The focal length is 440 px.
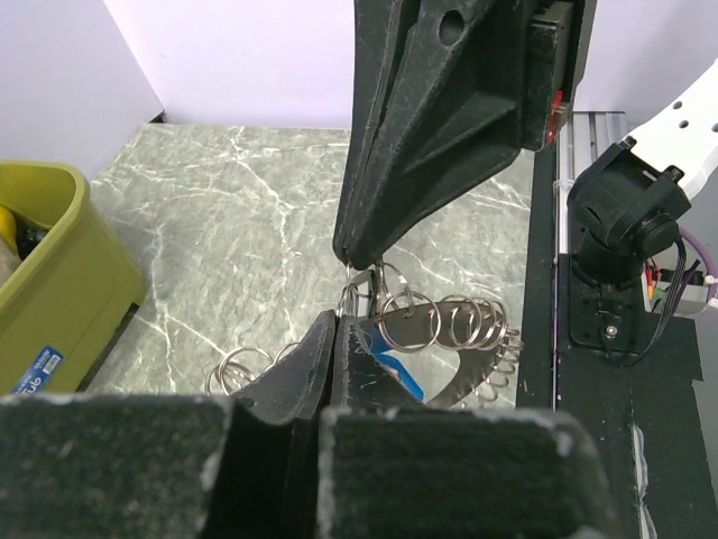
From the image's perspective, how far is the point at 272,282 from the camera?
548 millimetres

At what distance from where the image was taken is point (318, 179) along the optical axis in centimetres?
65.2

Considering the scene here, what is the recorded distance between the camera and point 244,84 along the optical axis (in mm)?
759

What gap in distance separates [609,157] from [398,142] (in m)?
0.325

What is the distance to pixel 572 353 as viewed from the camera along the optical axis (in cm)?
43.1

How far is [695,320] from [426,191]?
0.418 metres

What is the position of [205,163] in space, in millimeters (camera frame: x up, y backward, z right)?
(179, -719, -249)

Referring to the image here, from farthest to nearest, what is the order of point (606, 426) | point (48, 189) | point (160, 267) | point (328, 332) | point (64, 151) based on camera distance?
1. point (64, 151)
2. point (160, 267)
3. point (48, 189)
4. point (606, 426)
5. point (328, 332)

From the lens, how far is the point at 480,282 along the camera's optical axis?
50.0cm

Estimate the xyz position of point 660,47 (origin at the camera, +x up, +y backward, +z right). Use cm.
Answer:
(28.8, -55.7, 38.8)

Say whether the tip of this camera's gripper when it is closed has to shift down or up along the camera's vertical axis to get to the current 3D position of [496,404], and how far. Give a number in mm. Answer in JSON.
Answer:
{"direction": "down", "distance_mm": 108}

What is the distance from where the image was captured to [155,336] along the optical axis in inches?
20.67

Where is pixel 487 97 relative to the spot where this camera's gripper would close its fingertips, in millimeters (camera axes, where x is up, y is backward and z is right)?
(79, -4, 52)

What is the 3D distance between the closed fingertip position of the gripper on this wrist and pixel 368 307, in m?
0.013

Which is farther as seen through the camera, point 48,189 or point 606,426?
point 48,189

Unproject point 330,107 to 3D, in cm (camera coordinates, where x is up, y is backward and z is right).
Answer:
(28.2, -75.0, -4.6)

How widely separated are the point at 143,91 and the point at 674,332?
89.4 cm

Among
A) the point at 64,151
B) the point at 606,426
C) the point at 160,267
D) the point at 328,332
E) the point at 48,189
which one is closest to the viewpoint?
the point at 328,332

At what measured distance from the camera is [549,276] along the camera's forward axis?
1.619 ft

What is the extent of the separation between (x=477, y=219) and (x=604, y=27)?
0.292 meters

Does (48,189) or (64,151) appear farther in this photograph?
(64,151)

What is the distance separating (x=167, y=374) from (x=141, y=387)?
0.100ft

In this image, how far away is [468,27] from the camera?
0.388 ft

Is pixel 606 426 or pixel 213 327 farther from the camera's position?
pixel 213 327

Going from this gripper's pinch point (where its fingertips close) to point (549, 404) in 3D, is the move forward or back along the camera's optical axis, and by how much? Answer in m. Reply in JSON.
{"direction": "forward", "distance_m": 0.260}

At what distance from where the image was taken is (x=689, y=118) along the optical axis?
13.52 inches

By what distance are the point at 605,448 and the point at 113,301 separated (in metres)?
0.526
